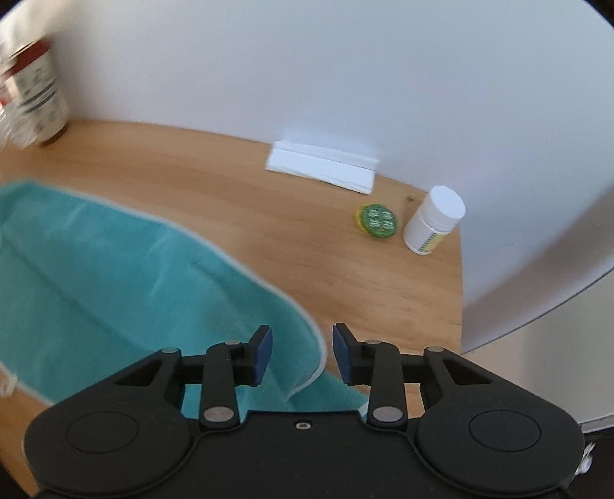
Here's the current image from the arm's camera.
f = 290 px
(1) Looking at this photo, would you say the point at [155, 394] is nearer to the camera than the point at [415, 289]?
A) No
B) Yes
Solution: B
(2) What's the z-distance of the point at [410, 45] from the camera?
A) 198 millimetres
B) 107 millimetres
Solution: A
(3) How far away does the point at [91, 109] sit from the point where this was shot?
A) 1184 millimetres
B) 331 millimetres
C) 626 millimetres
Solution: B
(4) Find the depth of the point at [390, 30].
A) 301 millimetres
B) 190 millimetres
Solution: B
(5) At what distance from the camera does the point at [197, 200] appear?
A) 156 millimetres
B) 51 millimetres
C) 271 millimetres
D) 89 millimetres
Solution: C
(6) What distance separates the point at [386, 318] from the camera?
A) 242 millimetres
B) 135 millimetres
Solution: A
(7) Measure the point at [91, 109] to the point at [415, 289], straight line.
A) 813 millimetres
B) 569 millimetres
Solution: B
